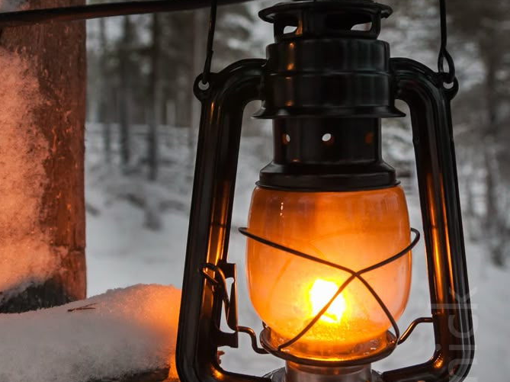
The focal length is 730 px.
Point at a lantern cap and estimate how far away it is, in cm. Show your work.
Location: (327, 17)
Opposite edges: (259, 16), (391, 12)
Span in pixels = sqrt((391 - 259)^2 + (16 - 12)^2) = 132 px
Real span: about 6.1 cm
Depth = focal length * real span / span in pixels = 730 * 6.1 / 132 = 33.7 cm
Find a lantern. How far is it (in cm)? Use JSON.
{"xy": [328, 263], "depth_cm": 31.6}
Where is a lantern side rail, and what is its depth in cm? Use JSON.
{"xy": [214, 241], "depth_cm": 35.2}
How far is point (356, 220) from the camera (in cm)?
33.2
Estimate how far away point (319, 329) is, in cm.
34.0
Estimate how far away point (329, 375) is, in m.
0.338
